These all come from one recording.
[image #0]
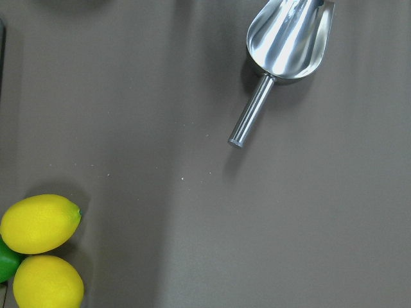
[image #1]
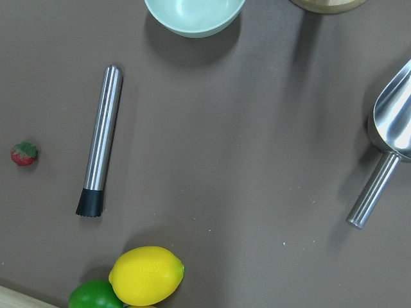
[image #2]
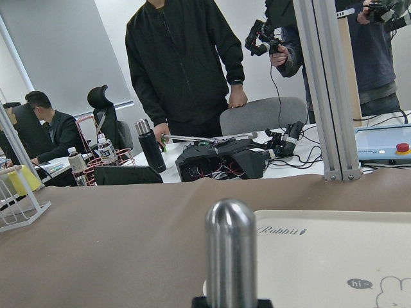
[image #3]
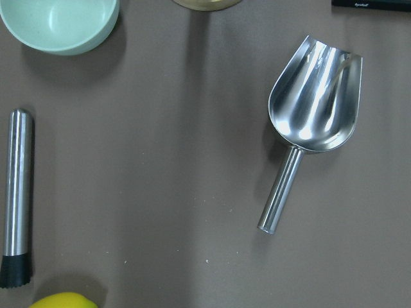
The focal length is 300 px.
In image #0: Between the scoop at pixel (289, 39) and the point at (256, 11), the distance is 6.6 cm.
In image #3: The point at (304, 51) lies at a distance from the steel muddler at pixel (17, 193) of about 37.6 cm.
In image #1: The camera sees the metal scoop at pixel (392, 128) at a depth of 35.2 cm.
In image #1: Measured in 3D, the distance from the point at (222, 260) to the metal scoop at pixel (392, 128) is 26.6 cm.
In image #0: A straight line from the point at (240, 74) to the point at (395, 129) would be 21.8 cm long.
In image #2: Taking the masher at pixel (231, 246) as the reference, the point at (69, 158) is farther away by 115.8 cm.
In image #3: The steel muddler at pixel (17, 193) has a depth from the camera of 35.1 cm.
